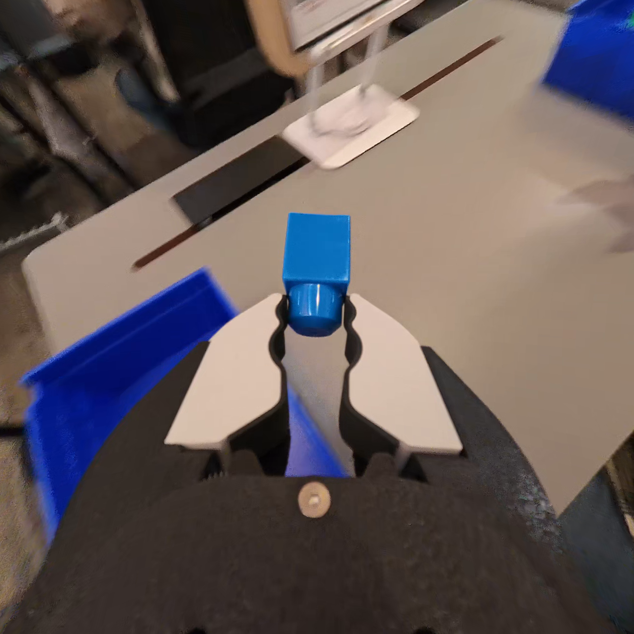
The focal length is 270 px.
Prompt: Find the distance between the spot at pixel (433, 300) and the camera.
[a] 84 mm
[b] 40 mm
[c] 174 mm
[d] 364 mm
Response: [d] 364 mm

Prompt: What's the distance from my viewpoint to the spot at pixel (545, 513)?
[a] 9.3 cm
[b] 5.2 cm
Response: [b] 5.2 cm

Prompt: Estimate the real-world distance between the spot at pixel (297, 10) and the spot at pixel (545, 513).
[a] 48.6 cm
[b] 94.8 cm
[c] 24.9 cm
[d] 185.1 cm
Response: [a] 48.6 cm

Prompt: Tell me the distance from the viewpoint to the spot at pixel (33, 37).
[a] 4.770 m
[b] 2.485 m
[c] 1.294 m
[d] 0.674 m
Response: [d] 0.674 m

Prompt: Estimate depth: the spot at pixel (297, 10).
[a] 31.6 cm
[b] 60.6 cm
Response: [a] 31.6 cm

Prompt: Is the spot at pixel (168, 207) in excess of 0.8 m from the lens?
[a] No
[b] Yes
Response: [a] No

